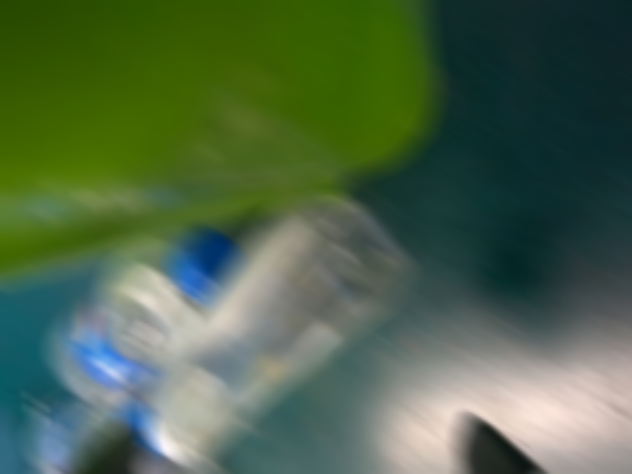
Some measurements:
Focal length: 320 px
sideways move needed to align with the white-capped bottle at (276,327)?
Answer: 0.3 centimetres to the left
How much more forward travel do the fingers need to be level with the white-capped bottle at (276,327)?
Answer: 3.0 centimetres
